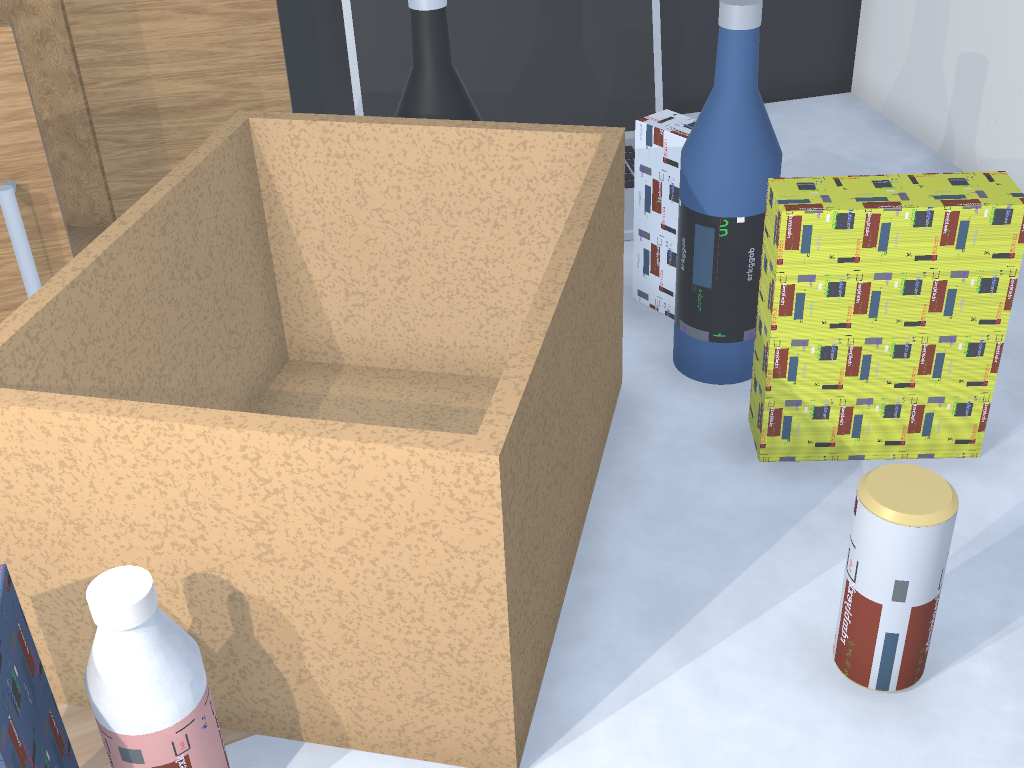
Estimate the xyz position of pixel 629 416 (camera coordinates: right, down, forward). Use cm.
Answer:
(9.3, 2.6, 95.3)

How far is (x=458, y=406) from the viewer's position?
0.965 m

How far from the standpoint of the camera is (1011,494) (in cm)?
85.4

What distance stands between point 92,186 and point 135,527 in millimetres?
715

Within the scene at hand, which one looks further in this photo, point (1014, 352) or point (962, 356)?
point (1014, 352)

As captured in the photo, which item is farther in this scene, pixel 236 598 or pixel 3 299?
pixel 3 299

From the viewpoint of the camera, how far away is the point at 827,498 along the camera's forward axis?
858mm

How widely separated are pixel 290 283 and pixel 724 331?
0.355 meters

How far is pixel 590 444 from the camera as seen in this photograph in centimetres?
83.7

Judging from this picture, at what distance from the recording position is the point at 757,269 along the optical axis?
933 mm

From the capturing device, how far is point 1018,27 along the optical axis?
46.58 inches

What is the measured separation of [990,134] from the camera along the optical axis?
1257mm

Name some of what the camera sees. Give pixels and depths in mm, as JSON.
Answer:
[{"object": "box", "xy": [882, 314], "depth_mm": 825}]

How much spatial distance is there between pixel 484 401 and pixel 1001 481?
1.286ft

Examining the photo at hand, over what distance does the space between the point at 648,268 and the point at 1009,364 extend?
0.312m

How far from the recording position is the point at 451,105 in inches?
37.49

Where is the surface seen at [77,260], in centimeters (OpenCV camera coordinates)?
(-26.2, -7.4, 72.6)

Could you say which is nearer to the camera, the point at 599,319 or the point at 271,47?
the point at 599,319
